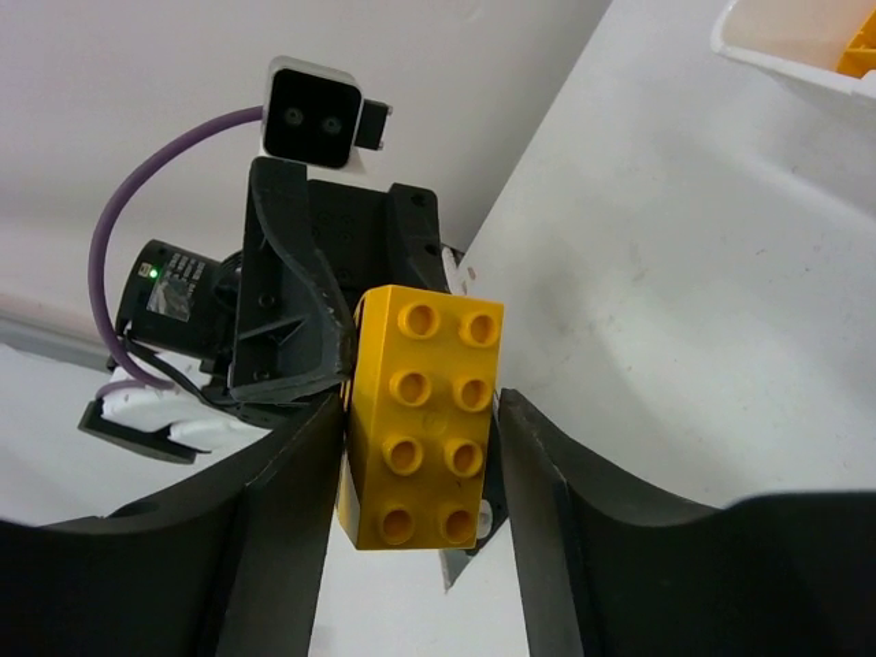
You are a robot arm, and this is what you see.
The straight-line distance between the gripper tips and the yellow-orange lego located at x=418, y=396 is 17 millimetres.
